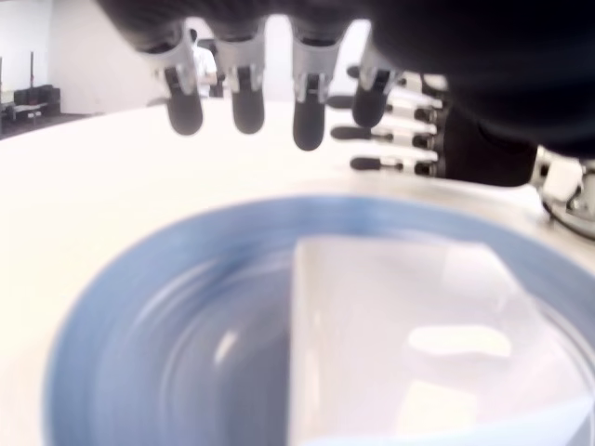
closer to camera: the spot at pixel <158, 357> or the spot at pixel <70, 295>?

The spot at pixel <158, 357>

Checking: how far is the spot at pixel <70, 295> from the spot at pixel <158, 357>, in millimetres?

51 millimeters

